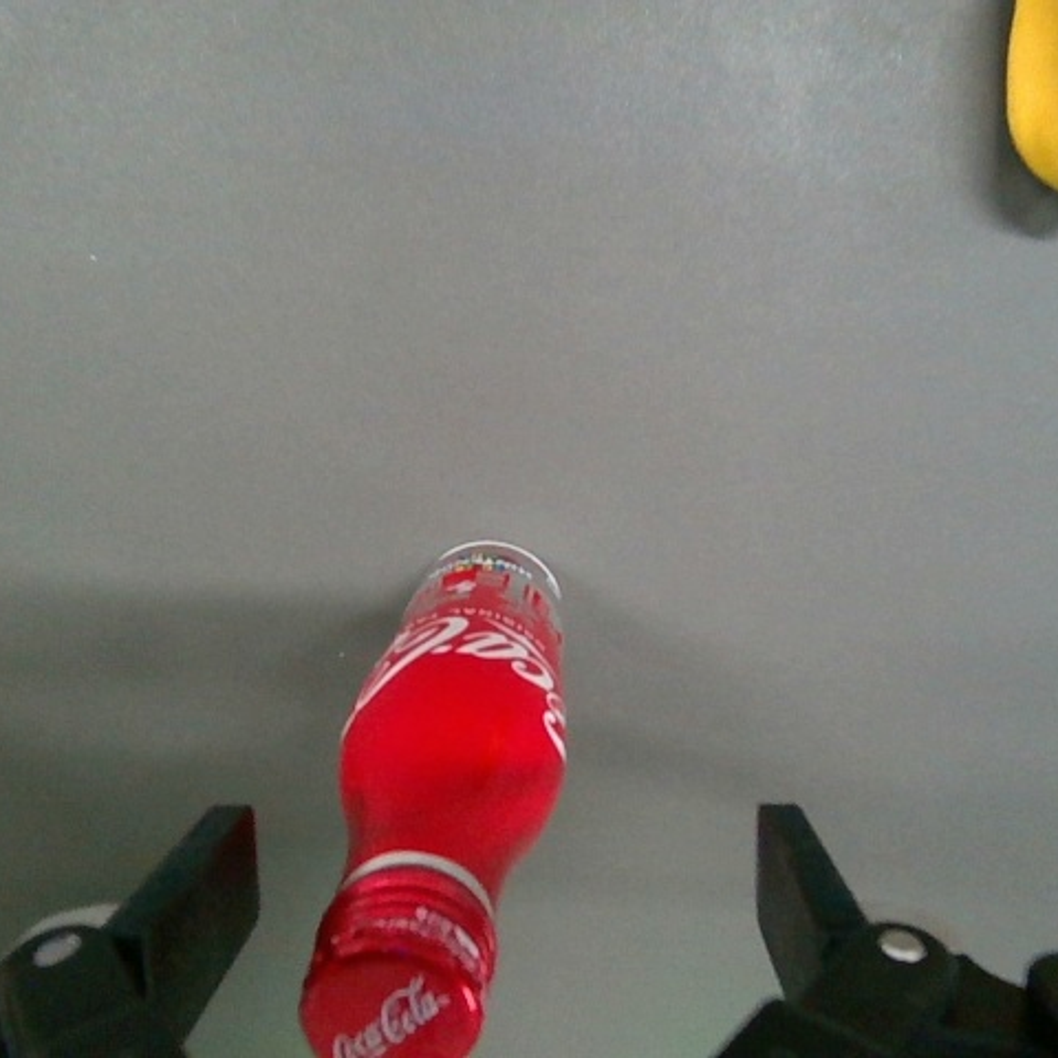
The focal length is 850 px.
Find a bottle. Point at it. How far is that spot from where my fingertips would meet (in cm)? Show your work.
Where the fingertips would meet: at (496, 822), depth: about 15.5 cm
Bottle: at (455, 732), depth: about 15.2 cm
Forward = object depth - fingertip depth = 15.2 - 15.5 = -0.3 cm
Right of the fingertips: about -0.7 cm
Down from the fingertips: about -1.7 cm
Total distance = sqrt(forward^2 + right^2 + down^2) = sqrt((-0.3)^2 + (-0.7)^2 + (-1.7)^2) = 1.9 cm
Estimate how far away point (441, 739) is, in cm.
15.0
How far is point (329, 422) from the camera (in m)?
0.28
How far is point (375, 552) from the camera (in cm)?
29.4
